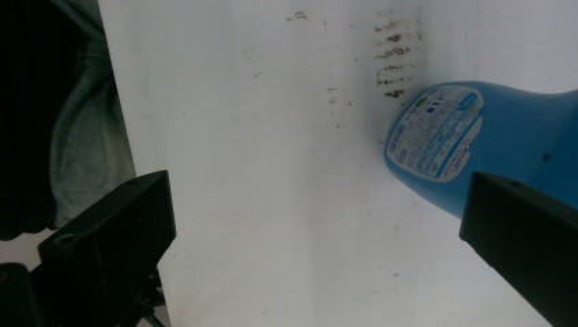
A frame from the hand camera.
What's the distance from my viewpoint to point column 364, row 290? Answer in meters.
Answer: Roughly 0.300 meters
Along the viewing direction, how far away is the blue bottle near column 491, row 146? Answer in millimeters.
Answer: Roughly 147 millimeters
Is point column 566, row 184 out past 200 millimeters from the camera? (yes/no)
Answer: No
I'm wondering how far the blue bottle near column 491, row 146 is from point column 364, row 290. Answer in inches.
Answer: Roughly 8.2 inches
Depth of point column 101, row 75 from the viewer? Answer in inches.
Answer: Roughly 14.3 inches
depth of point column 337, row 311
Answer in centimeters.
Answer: Roughly 30.5 centimeters
